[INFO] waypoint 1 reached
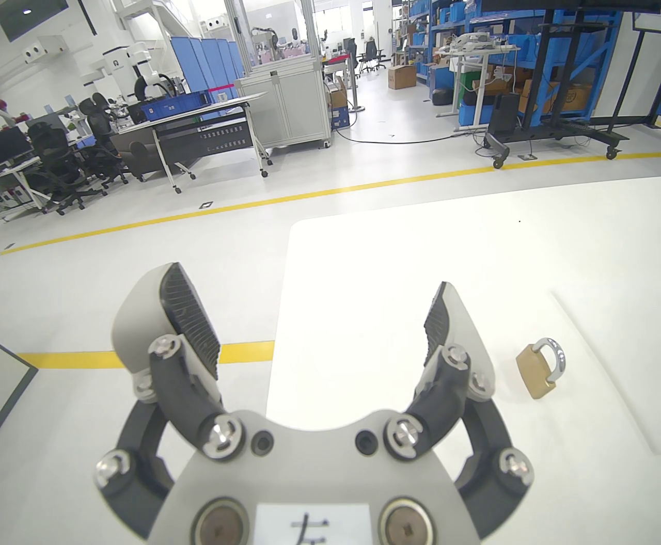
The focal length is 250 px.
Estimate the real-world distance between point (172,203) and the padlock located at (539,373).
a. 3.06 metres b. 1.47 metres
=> a. 3.06 metres
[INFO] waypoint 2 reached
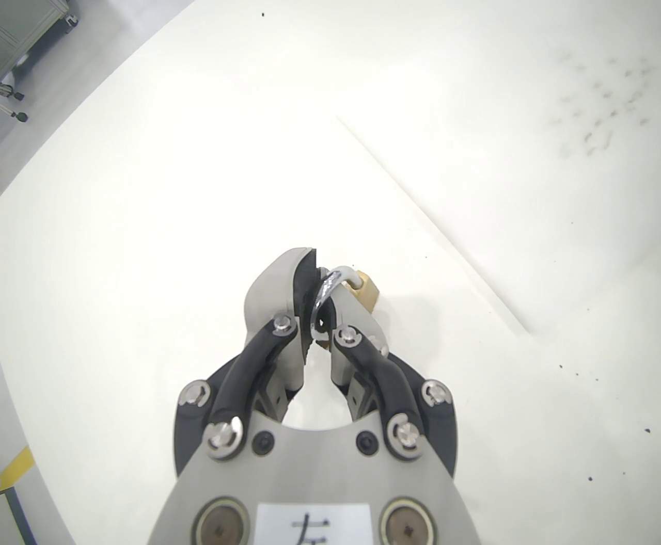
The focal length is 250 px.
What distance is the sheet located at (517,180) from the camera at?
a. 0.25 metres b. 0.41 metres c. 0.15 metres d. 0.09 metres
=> c. 0.15 metres
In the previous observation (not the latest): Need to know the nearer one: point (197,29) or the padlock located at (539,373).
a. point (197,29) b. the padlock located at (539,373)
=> b. the padlock located at (539,373)
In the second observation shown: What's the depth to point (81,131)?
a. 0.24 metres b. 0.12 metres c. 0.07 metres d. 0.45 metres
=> a. 0.24 metres
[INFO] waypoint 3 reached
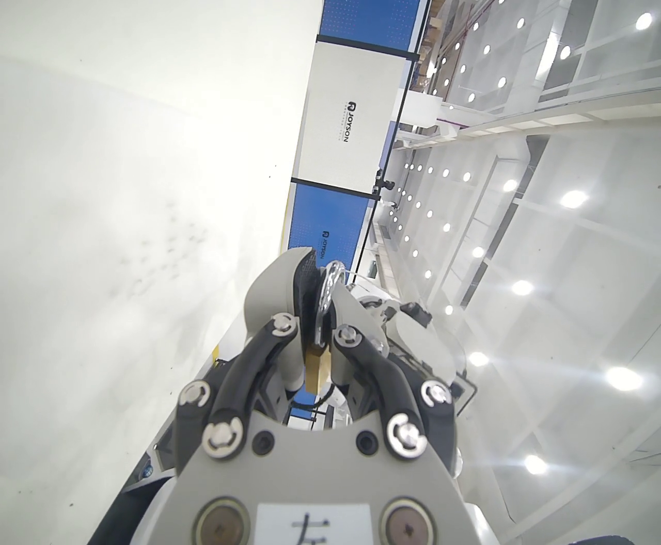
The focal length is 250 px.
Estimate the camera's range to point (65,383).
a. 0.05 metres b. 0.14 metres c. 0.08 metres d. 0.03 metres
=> b. 0.14 metres
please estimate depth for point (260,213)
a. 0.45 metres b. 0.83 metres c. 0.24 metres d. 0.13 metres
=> a. 0.45 metres
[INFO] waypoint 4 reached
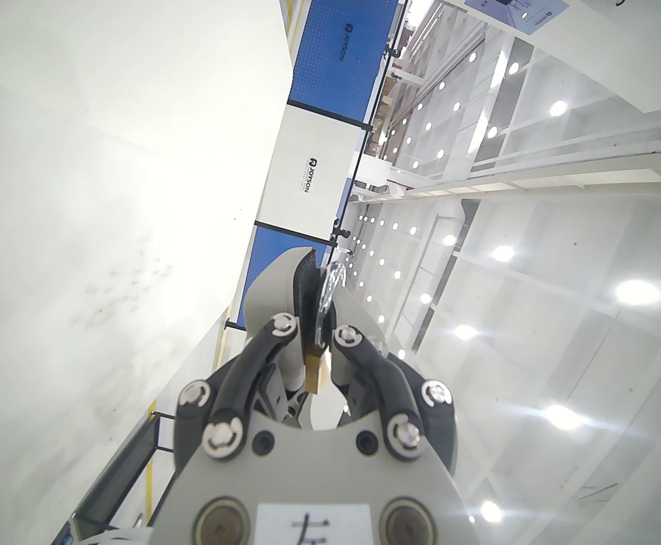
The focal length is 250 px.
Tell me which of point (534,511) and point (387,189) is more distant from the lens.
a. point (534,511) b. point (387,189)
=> b. point (387,189)
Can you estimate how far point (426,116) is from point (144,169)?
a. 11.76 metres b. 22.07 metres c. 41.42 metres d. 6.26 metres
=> a. 11.76 metres
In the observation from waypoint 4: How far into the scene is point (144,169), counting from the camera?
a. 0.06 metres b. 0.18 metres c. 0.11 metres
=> b. 0.18 metres
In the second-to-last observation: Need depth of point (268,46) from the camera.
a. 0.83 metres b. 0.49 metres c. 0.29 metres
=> c. 0.29 metres
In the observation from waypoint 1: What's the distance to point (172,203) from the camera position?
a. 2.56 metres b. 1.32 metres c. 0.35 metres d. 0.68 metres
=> a. 2.56 metres
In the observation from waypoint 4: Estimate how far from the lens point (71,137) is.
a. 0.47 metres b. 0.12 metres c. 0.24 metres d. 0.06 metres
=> b. 0.12 metres
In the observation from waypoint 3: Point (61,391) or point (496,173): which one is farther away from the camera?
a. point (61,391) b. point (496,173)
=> b. point (496,173)
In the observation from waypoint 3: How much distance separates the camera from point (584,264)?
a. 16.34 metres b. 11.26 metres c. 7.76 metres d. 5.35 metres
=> d. 5.35 metres
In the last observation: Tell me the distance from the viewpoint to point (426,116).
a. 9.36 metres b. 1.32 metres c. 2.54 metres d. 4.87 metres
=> a. 9.36 metres
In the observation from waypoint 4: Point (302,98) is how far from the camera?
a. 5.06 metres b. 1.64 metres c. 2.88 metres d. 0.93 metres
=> c. 2.88 metres
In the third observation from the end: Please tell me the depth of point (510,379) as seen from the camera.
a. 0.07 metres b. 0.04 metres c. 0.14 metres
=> c. 0.14 metres
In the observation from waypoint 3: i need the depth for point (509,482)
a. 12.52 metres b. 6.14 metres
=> b. 6.14 metres
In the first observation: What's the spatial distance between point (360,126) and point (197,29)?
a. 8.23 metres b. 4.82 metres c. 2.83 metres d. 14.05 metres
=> b. 4.82 metres
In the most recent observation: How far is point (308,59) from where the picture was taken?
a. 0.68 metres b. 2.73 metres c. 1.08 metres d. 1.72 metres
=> b. 2.73 metres
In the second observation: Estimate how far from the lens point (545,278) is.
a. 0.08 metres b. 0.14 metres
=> b. 0.14 metres
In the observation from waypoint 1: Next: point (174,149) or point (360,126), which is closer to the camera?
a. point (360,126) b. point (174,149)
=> b. point (174,149)
